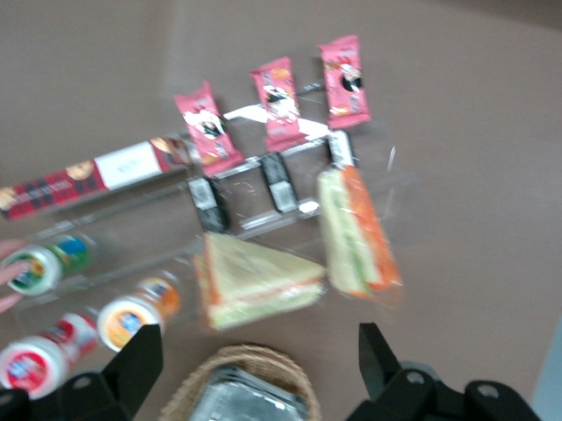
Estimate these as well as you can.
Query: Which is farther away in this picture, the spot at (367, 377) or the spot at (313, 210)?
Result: spot at (313, 210)
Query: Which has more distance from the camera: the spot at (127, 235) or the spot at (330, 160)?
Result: spot at (127, 235)
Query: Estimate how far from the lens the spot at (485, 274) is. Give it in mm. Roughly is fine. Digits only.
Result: 565
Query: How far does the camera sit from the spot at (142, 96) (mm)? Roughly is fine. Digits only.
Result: 533
